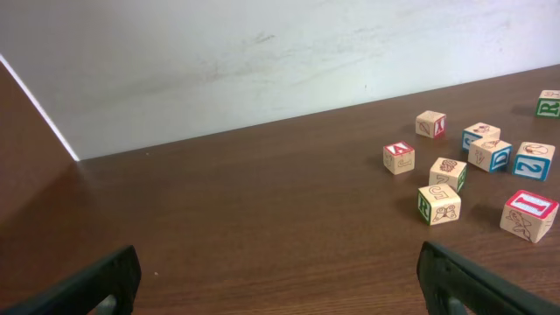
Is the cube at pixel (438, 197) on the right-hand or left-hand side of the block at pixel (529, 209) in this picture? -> left
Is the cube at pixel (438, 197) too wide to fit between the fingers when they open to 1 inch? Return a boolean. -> true
